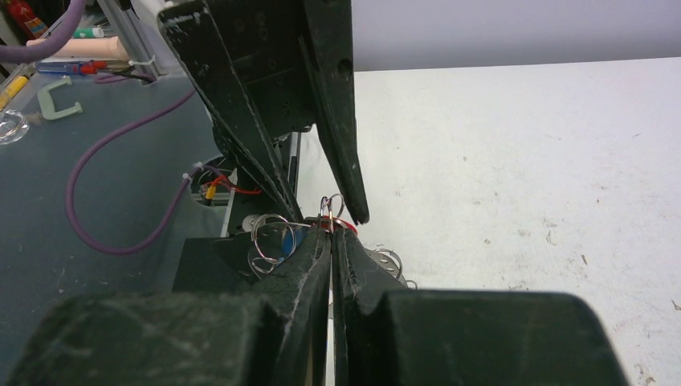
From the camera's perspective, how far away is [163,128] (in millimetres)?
574

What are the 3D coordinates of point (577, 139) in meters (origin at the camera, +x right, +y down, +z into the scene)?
(0.363, -0.080, 0.522)

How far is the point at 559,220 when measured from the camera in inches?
17.26

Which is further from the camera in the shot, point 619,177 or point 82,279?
point 619,177

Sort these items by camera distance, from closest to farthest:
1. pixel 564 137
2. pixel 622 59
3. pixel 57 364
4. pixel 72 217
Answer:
pixel 57 364, pixel 72 217, pixel 564 137, pixel 622 59

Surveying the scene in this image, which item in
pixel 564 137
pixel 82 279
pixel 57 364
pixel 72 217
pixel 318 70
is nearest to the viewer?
pixel 57 364

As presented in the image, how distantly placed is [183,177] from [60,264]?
0.592ft

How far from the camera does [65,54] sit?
0.69m

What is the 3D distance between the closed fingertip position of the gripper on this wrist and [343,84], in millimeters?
71

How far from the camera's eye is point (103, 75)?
67.2 cm

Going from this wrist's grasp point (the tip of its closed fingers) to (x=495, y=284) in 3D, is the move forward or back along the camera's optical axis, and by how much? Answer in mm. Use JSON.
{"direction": "forward", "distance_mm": 243}

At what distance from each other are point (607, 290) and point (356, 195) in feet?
1.21

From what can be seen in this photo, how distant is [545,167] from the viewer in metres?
0.49

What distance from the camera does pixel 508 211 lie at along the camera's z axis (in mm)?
450

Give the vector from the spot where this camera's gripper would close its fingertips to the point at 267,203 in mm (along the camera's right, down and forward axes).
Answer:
(-91, -3, 314)

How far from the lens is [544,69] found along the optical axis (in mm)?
632

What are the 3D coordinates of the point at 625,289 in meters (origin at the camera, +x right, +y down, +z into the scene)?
(0.319, 0.108, 0.382)

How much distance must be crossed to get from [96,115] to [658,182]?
2.869 feet

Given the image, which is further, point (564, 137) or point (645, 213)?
point (564, 137)

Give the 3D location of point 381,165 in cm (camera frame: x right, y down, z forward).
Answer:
(6.4, -3.9, 50.7)

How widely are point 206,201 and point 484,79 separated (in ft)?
1.68

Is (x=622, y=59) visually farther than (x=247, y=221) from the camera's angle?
Yes

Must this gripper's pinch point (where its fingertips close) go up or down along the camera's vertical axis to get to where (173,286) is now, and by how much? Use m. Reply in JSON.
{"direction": "down", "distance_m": 0.091}

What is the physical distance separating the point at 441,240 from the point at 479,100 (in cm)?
28.9

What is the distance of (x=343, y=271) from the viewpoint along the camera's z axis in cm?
9.8

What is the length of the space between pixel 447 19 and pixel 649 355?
0.56m

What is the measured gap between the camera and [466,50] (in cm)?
66.4
